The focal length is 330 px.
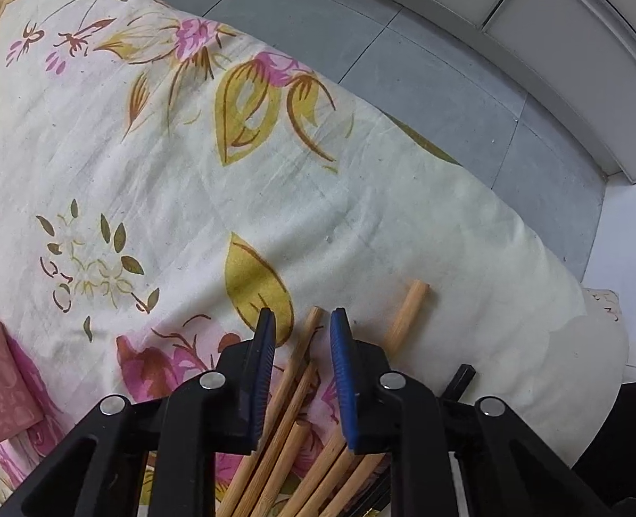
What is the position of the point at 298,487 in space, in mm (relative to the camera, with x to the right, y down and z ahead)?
(-8, 111, 131)

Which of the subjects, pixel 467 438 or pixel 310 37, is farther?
pixel 310 37

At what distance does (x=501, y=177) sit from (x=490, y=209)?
1.387 ft

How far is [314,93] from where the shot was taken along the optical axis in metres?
0.139

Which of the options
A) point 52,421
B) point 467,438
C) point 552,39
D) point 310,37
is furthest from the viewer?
point 310,37

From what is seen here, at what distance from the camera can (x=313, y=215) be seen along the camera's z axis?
0.136 m

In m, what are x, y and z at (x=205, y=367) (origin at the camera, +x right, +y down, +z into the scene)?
(-0.049, 0.048, 0.133)

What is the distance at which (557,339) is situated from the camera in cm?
13.9

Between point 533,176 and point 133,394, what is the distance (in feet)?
2.064

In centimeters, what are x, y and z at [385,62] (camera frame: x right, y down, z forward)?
(11.7, -32.8, 47.4)

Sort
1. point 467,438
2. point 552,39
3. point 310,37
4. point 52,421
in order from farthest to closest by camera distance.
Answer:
1. point 310,37
2. point 552,39
3. point 52,421
4. point 467,438

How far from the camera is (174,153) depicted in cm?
13.4

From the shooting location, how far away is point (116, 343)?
0.129m

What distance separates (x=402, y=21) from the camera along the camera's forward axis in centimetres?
48.1

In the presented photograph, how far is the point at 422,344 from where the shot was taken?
0.448 ft

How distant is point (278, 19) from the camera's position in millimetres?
466

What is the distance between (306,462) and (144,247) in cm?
12.5

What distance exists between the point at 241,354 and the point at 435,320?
8.7 centimetres

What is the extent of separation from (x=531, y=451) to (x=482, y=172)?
515 millimetres

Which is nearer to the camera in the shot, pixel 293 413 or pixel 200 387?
pixel 200 387

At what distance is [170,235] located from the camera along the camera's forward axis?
133mm

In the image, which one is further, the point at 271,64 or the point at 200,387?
the point at 271,64

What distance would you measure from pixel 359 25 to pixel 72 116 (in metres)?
0.526
